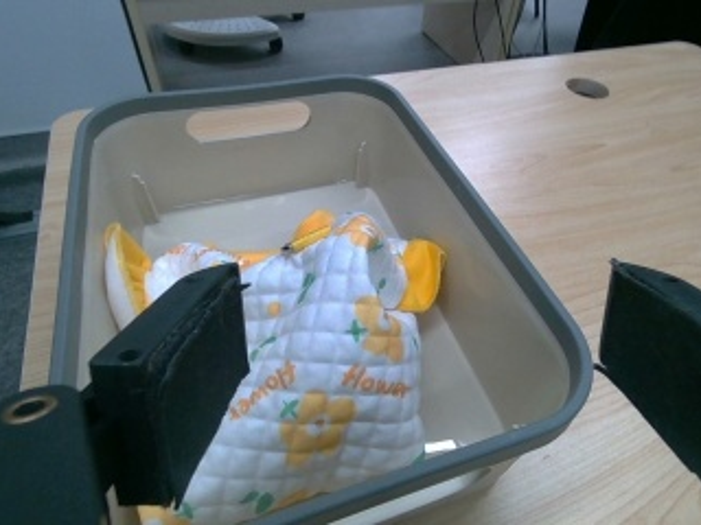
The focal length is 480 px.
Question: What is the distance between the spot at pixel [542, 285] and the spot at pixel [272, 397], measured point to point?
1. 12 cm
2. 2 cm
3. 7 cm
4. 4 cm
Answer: 1

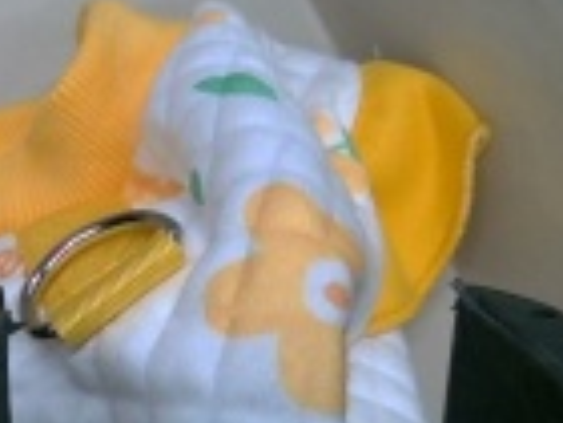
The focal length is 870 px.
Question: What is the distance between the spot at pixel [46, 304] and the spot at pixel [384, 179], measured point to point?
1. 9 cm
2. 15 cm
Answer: 1

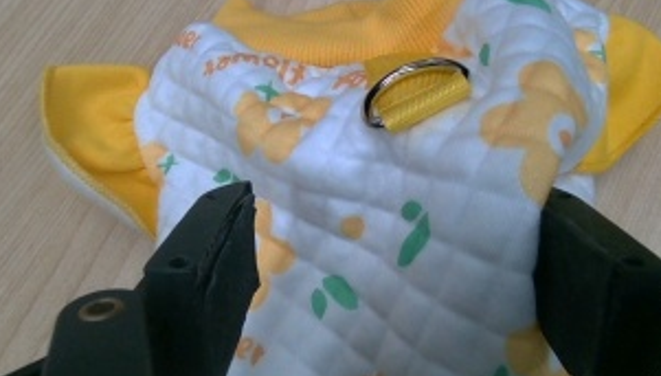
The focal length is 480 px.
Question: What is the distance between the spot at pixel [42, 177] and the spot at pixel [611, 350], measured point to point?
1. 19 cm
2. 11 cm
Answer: 1

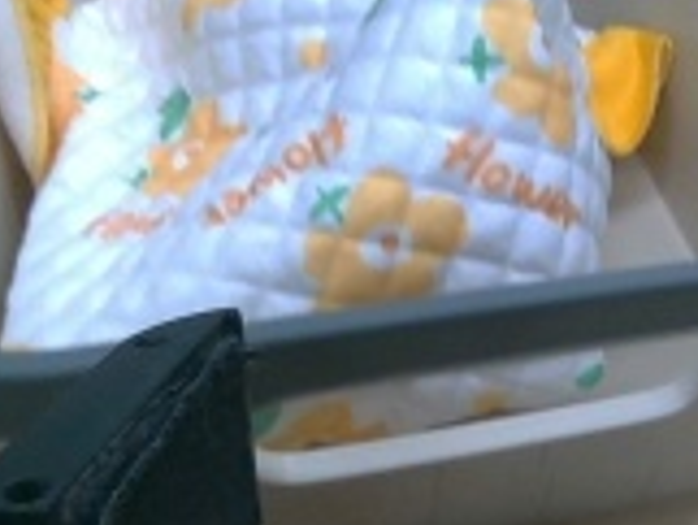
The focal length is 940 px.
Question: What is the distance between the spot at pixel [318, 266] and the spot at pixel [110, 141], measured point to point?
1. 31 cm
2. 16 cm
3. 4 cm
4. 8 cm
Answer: 4

